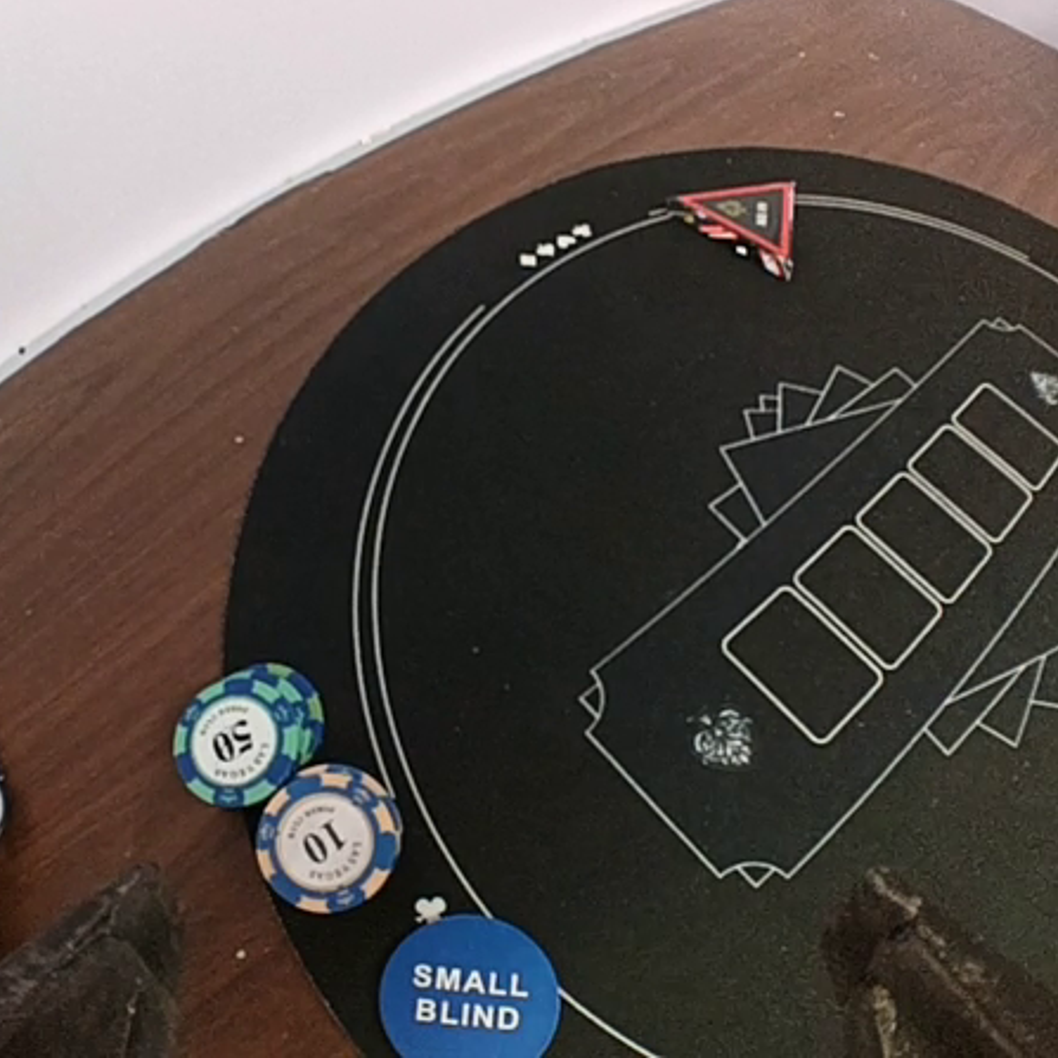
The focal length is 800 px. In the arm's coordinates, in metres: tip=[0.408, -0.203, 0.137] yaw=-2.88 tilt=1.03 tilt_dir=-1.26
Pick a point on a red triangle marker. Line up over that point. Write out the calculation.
Red triangle marker: pixel (751, 216)
Where the gripper would land: (538, 966)
Gap right in the picture ≈ 0.107 m
Gap up in the picture ≈ 0.298 m
Picture right, in the arm's axes = (cos(yaw), sin(yaw)) = (cos(-2.88), sin(-2.88)) = (-0.966, -0.259)
Picture up, in the arm's axes = (-sin(yaw), cos(yaw)) = (0.259, -0.966)
Move = gap right · picture right + gap up · picture up = 0.107 · (-0.966, -0.259) + 0.298 · (0.259, -0.966) = (-0.026, -0.316) m
Goal = tip + move = (0.408, -0.203) + (-0.026, -0.316) = (0.382, -0.519) m
Distance to move = √((-0.026)² + (-0.316)²) = 0.317 m
Lined up to begin with (within 0.02 m)? 0.317 ≥ 0.02, so no
